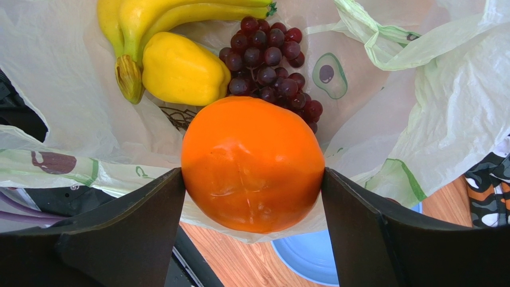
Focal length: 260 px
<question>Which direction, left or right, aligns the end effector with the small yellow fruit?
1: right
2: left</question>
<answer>2</answer>
